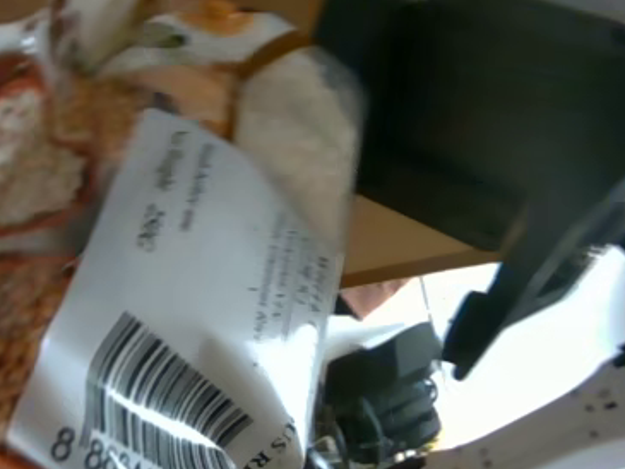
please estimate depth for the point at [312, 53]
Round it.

roughly 5 inches

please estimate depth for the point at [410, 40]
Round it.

roughly 6 inches

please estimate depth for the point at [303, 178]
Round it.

roughly 5 inches

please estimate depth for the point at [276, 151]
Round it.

roughly 5 inches

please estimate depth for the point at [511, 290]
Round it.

roughly 4 inches

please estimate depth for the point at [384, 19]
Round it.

roughly 6 inches

